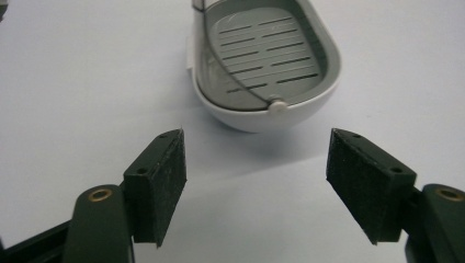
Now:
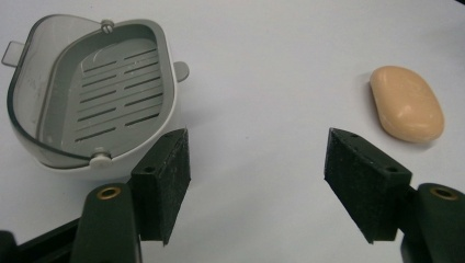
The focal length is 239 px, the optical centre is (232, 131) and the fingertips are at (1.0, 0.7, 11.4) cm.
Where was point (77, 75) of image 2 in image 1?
[213, 35]
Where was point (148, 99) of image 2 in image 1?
[295, 61]
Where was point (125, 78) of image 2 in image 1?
[265, 41]
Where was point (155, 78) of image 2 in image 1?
[298, 43]
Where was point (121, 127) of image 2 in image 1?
[272, 84]
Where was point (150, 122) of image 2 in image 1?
[306, 82]
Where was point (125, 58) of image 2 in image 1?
[260, 24]
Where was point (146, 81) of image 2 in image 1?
[289, 45]
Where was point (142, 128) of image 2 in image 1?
[297, 86]
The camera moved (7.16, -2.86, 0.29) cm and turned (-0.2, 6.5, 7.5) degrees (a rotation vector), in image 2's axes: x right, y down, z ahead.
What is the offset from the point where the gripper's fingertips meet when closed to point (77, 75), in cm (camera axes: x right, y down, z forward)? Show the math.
In image 1: (213, 35)
Lens distortion: small
With the camera's turn undone = (213, 35) rotated by (0.2, -6.5, -7.5) degrees = (173, 37)
Parallax in x = 173 - 77 = 96 px
Pixels from centre = 173 - 232 = -59 px
Depth = (focal length × move right - pixels from centre × move ahead) / parallax = (239 × 7.16 - (-59) × 0.29) / 96 = (1711.24 - (-17.11)) / 96 = 1728.35 / 96 = 18.0 cm
Right of the camera ≈ -11.8 cm
Down from the camera ≈ -4.3 cm
From the fingertips = (right, down, depth) - fingertips = (-11.8, -4.3, 18.0) - (1.0, 0.7, 11.4) = (-12.8, -5.0, 6.6) cm
Between the fingers? no
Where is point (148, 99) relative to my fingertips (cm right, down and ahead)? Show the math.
In image 1: (295, 61)
Lens distortion: small
With the camera's turn undone = (295, 61) rotated by (0.2, -6.5, -7.5) degrees = (257, 56)
Parallax in x = 257 - 148 = 109 px
Pixels from centre = 257 - 232 = 25 px
Depth = (focal length × move right - pixels from centre × move ahead) / parallax = (239 × 7.16 - 25 × 0.29) / 109 = (1711.24 - 7.25) / 109 = 1703.99 / 109 = 15.6 cm
Right of the camera = (x - centre x) × depth / focal length = (148 - 232) × 15.6 / 239 = -5.5 cm
Down from the camera = (y - centre y) × depth / focal length = (99 - 131) × 15.6 / 239 = -2.1 cm
From the fingertips = (right, down, depth) - fingertips = (-5.5, -2.1, 15.6) - (1.0, 0.7, 11.4) = (-6.5, -2.8, 4.2) cm
Between the fingers? no
